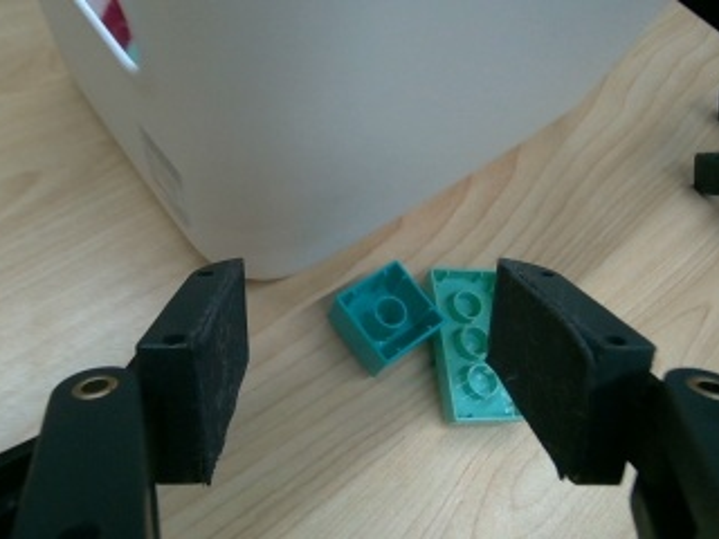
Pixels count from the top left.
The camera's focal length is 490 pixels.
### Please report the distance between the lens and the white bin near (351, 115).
0.121 m

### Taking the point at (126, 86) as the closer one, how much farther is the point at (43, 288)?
0.043 m

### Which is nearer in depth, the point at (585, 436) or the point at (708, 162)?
the point at (585, 436)

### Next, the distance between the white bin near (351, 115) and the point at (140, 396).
0.084 m

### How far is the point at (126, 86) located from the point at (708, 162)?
0.292 m

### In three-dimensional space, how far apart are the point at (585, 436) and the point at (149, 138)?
0.140 m

